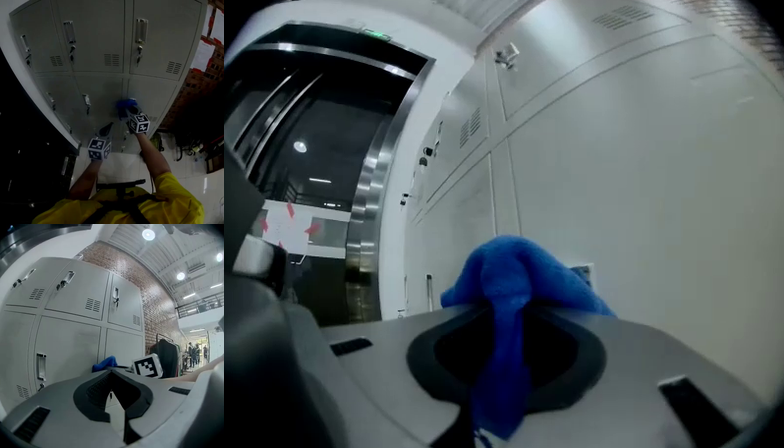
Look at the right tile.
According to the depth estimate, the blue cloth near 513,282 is 3.6 inches from the camera.
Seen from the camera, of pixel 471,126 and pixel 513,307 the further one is pixel 471,126.
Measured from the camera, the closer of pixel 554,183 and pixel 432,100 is pixel 554,183.
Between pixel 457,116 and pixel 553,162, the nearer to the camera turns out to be pixel 553,162.
